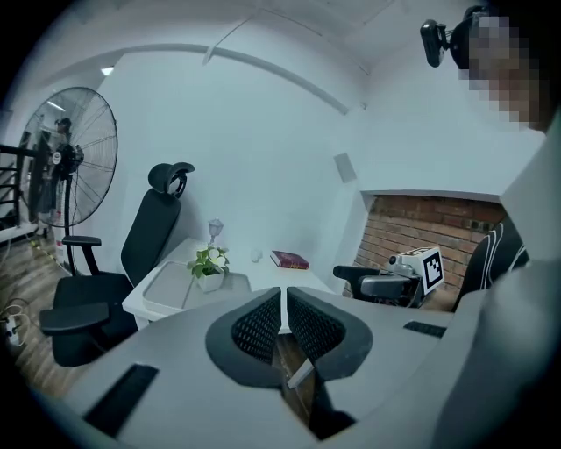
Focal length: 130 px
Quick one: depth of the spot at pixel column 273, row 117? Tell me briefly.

About 0.761 m from the camera.

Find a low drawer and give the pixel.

I can't see the low drawer here.

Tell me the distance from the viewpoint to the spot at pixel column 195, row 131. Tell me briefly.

That's 0.629 m.

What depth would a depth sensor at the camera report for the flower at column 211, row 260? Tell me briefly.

Somewhere near 0.335 m.

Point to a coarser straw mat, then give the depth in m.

I don't see the coarser straw mat anywhere in the frame.

